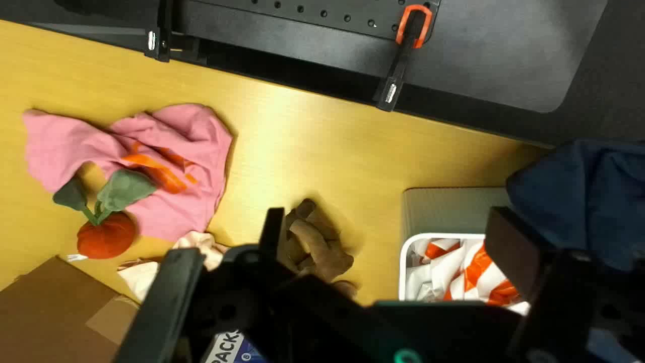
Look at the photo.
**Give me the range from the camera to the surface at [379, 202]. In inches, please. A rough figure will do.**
It's about 22 inches away.

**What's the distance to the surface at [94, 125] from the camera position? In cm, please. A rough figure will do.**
58 centimeters, roughly.

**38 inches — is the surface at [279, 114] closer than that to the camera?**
yes

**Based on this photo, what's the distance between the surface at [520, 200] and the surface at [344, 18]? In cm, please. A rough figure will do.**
Around 28 centimeters, point to point.

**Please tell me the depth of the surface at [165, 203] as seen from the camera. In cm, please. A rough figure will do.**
Close to 60 centimeters.

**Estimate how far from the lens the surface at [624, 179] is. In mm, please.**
Maybe 344 millimeters.

